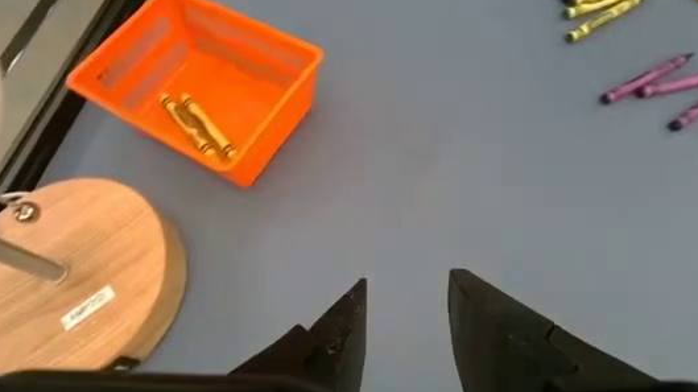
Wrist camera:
Work out how far pixel <177, 23> is from the camera's viewpoint. Roughly is fine. Tell me briefly.
Pixel <177, 23> has a depth from the camera of 359 mm.

Work out how far pixel <659, 137> is from the camera's viewpoint. Roughly is fine. Tell me briefly.
Pixel <659, 137> has a depth from the camera of 321 mm.

Work out how far pixel <166, 271> is from the camera's viewpoint. Roughly is fine. Tell me briefly.
Pixel <166, 271> has a depth from the camera of 268 mm.

